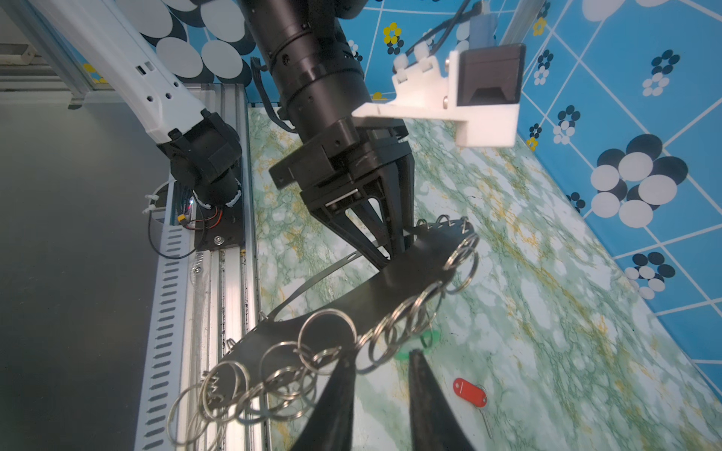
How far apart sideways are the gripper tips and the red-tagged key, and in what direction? Just about 129 mm right.
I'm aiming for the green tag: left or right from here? I'm going with right.
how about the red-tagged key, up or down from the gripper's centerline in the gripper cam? Go down.
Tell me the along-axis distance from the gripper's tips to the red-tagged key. Close to 156 mm.
